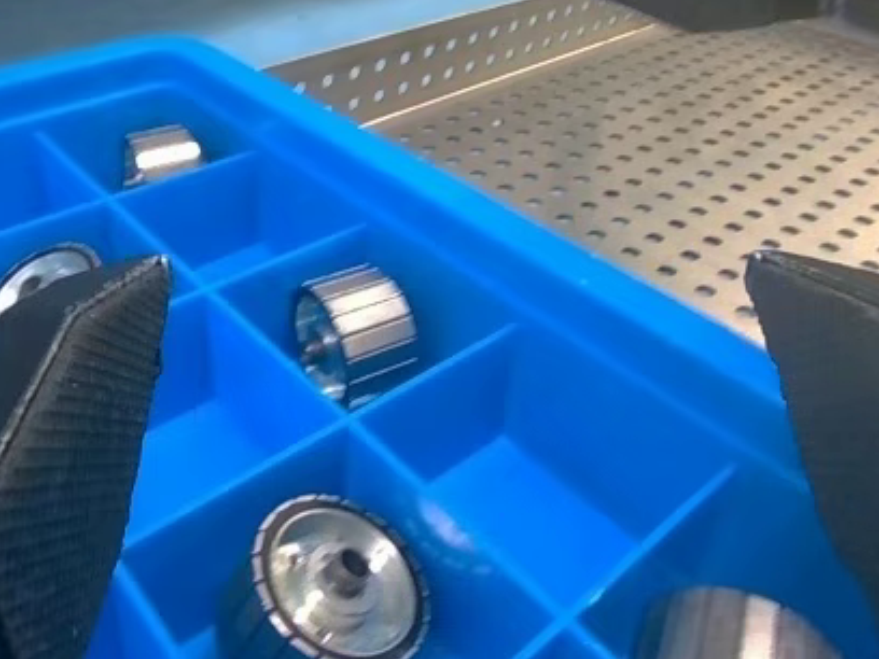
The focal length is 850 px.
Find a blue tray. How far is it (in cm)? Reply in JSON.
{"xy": [584, 459], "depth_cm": 19.4}
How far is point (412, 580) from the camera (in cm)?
15.9
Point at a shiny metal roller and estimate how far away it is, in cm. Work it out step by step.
Location: (354, 319)
Opposite edges: (300, 354), (413, 318)
Span in pixels = sqrt((413 - 300)^2 + (354 - 318)^2) = 119 px
True span ≈ 3.2 cm
Distance = focal length * true span / span in pixels = 850 * 3.2 / 119 = 22.9 cm
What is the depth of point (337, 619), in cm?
14.8
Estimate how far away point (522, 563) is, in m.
0.183
